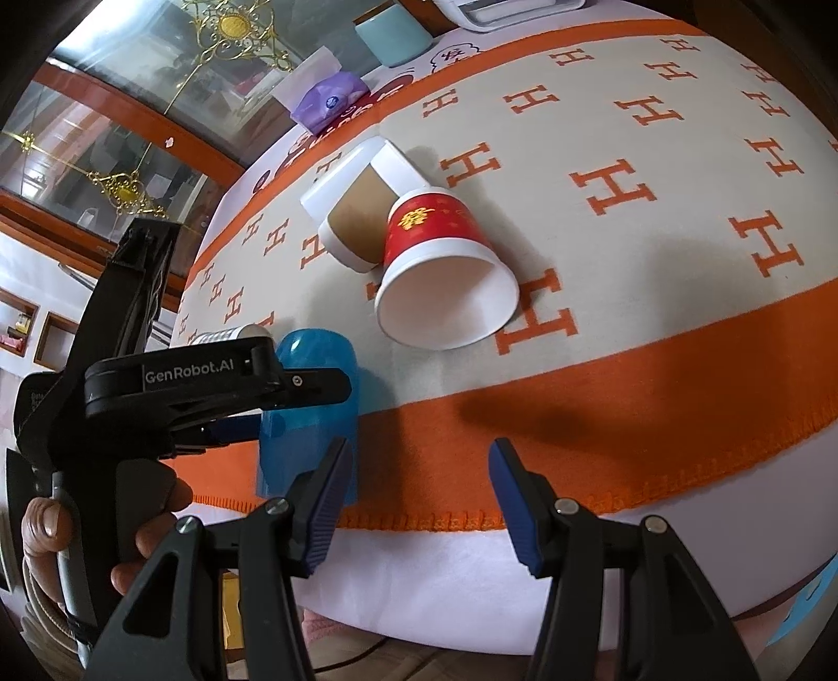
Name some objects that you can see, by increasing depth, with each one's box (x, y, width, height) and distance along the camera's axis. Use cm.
red paper cup: [375, 188, 144, 162], 14.8 cm
purple tissue pack: [291, 71, 79, 64], 39.4 cm

